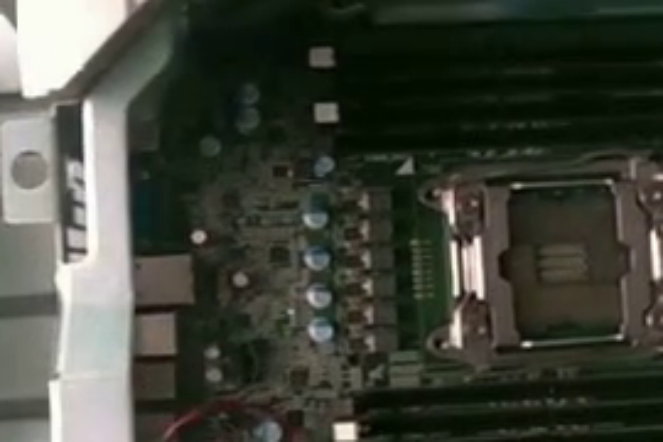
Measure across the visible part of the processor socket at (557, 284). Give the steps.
Actual size ≈ 6.7 cm
Endpoints: (549, 168), (562, 347)
Apparent size = √((562 - 549)² + (347 - 168)²) = 179 px
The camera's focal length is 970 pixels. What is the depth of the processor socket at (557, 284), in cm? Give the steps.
Depth = focal length · actual size / apparent size = 970 · 6.7 / 179 = 36.3 cm
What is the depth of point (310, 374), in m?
0.361
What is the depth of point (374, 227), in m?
0.357
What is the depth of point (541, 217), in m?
0.363
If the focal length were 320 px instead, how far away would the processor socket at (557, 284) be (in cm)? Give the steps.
Depth = focal length · actual size / apparent size = 320 · 6.7 / 179 = 12.0 cm
